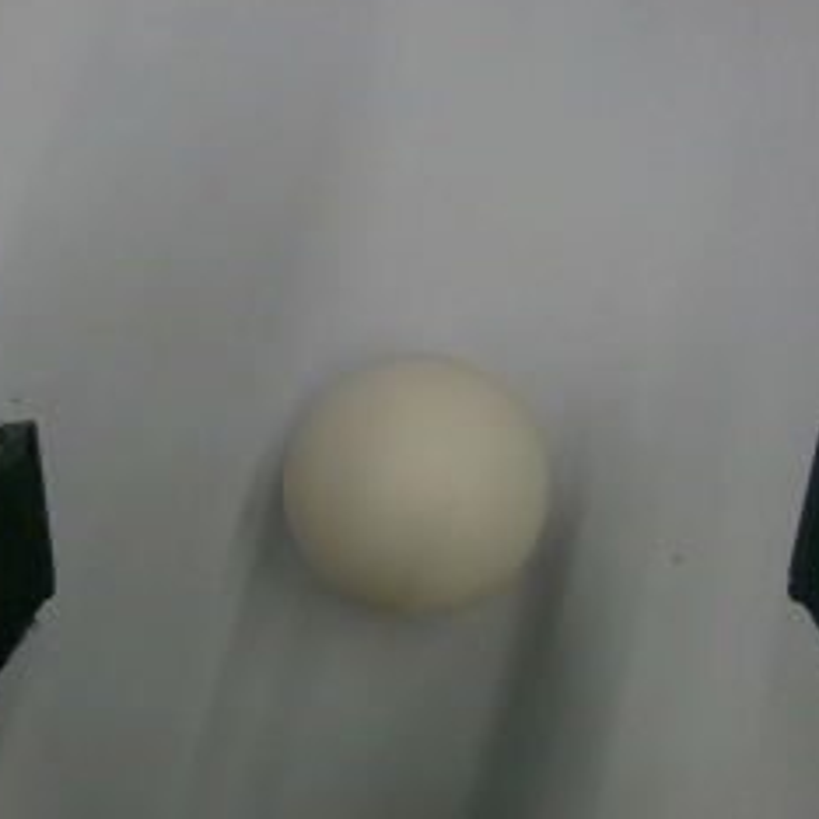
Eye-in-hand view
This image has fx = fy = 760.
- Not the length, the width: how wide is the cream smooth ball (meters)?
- roughly 0.040m
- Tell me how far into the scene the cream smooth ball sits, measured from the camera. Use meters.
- roughly 0.105m
